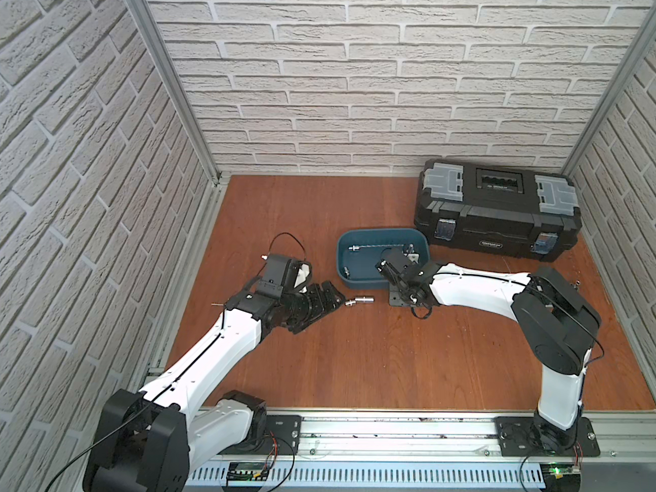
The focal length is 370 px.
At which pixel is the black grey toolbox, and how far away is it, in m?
(538, 207), 0.918 m
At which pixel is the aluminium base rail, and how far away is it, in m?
(334, 448), 0.749 m
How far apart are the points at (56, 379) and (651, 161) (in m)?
1.321
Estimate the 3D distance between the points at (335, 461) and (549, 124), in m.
1.056
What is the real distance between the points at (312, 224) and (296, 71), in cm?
43.5
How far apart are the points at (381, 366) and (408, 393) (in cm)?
8.1
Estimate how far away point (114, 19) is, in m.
0.780
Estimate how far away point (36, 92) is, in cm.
58.9
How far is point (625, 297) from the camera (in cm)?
97.1
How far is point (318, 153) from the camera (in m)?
1.204
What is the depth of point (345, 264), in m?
1.006
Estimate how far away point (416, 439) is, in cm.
77.0
